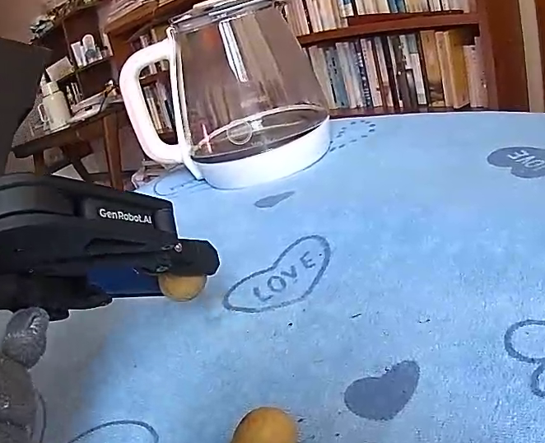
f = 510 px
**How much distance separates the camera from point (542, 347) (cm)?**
About 20.0 cm.

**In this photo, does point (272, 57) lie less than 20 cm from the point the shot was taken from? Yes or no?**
No.

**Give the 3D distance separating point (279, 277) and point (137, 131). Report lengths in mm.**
About 300 mm.

